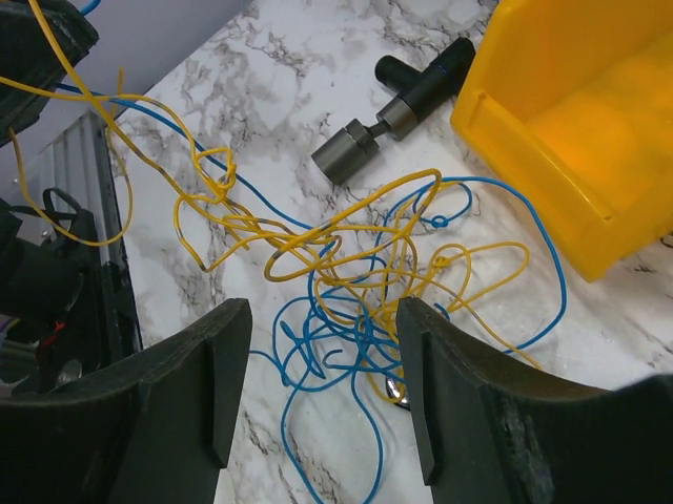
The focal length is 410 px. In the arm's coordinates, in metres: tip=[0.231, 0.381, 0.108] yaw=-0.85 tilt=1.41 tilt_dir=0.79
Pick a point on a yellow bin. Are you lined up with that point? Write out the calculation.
Yellow bin: pixel (569, 116)
Where the gripper would land, going straight down: (397, 366)
Offset right in the image ≈ 0.117 m
Offset up in the image ≈ 0.129 m
Image right, in the arm's axes = (cos(yaw), sin(yaw)) = (cos(-0.85), sin(-0.85)) = (0.660, -0.751)
Image up, in the arm's axes = (-sin(yaw), cos(yaw)) = (0.751, 0.660)
Move = offset right · image right + offset up · image up = 0.117 · (0.660, -0.751) + 0.129 · (0.751, 0.660) = (0.174, -0.003) m
New position = tip + move = (0.231, 0.381) + (0.174, -0.003) = (0.405, 0.378) m
Length of the move = √(0.174² + (-0.003)²) = 0.174 m
Lined up (within 0.02 m)? 0.174 ≥ 0.02, so no
